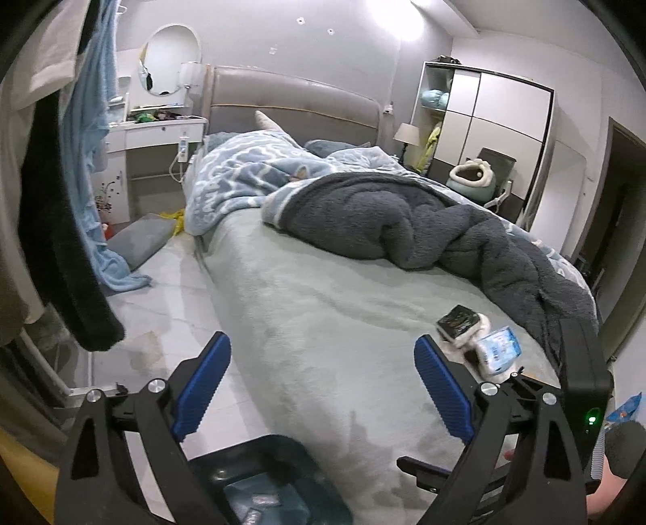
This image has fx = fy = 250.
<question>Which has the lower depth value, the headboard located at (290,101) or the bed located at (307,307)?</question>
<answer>The bed, I think.</answer>
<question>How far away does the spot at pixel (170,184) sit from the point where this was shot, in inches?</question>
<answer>56.4 in, roughly.</answer>
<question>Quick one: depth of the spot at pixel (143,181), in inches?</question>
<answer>The camera is 51.2 in from the spot at pixel (143,181).</answer>
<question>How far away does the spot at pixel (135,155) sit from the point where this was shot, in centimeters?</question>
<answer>That's 114.6 cm.</answer>
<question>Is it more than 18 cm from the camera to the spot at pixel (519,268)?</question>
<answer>Yes.</answer>
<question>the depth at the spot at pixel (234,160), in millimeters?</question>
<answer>Its depth is about 846 mm.</answer>
